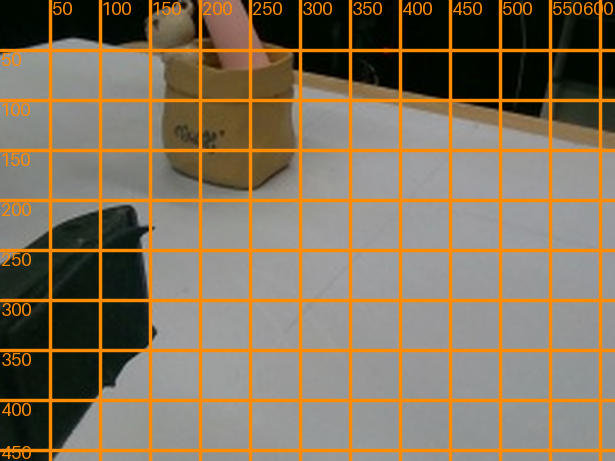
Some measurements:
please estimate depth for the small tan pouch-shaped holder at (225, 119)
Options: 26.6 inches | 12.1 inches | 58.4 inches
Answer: 12.1 inches
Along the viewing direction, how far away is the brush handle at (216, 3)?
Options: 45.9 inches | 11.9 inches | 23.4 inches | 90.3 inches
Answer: 11.9 inches
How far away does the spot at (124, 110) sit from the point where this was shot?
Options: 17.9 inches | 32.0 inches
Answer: 17.9 inches
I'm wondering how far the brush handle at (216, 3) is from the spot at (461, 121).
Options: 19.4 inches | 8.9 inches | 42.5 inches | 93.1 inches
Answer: 8.9 inches
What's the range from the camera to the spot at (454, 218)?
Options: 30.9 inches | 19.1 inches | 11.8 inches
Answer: 11.8 inches
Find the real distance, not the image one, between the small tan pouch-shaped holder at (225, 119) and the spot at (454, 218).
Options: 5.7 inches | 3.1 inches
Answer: 5.7 inches
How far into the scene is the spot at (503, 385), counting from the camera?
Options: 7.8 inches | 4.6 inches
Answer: 7.8 inches
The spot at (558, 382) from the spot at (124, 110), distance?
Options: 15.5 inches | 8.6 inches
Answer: 15.5 inches
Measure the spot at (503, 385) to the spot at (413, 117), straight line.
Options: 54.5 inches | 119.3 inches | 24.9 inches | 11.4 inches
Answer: 11.4 inches
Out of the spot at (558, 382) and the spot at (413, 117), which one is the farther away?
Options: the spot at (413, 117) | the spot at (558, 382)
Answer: the spot at (413, 117)
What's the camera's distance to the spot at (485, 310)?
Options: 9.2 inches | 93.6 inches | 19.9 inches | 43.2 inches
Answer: 9.2 inches
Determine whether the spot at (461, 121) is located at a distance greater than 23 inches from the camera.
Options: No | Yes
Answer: No
